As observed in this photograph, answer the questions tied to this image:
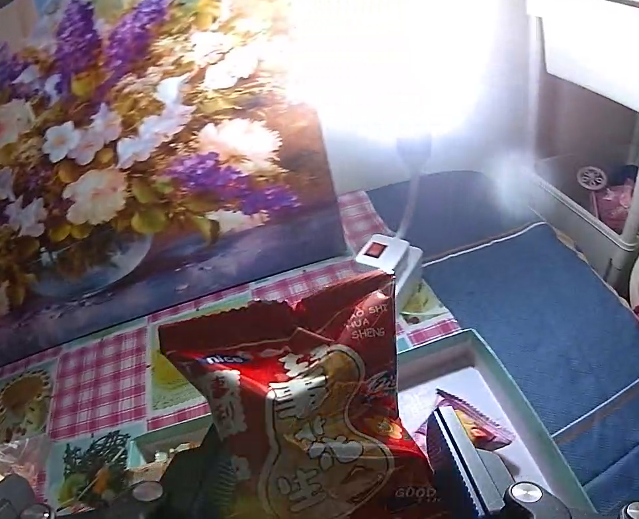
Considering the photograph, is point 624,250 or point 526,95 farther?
point 526,95

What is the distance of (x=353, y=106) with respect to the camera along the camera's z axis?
0.503 metres

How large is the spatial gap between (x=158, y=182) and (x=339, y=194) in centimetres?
25.8

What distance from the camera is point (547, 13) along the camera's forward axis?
0.386 metres

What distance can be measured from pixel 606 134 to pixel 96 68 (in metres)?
0.781

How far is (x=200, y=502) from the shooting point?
2.80 inches

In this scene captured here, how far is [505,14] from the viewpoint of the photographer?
0.449 meters

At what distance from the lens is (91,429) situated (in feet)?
1.047

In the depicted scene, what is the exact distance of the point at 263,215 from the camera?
42.1cm

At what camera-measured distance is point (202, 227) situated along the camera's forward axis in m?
0.412

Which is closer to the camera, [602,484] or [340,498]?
[340,498]

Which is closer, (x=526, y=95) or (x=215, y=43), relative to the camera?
(x=215, y=43)

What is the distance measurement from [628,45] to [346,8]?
12.83 inches

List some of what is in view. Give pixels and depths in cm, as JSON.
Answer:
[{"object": "pale green tray", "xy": [516, 402], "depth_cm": 25.8}, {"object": "red peanut snack bag", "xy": [325, 436], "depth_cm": 8.6}, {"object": "blue cushion", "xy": [542, 303], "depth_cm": 35.3}]

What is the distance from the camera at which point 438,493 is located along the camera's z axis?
8.8 centimetres

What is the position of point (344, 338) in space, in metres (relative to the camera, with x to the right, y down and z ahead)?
(0.006, 0.020, 0.100)

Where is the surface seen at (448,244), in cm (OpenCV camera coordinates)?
(14.5, -1.8, 44.2)
